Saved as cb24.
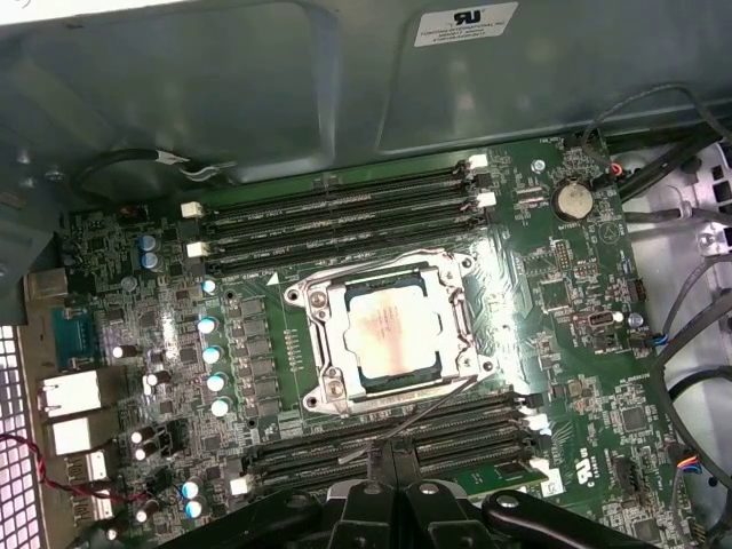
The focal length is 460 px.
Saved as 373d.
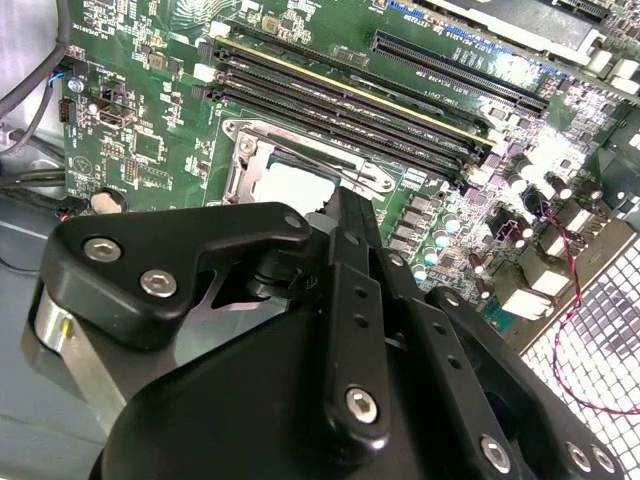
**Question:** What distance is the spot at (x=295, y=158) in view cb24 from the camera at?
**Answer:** 23.1 centimeters

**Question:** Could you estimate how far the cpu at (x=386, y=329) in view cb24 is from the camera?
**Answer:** 23.1 centimeters

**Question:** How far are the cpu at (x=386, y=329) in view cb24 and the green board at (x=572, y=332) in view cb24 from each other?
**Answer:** 10.3 centimeters

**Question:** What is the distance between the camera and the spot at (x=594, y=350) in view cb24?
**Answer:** 24.6 centimeters

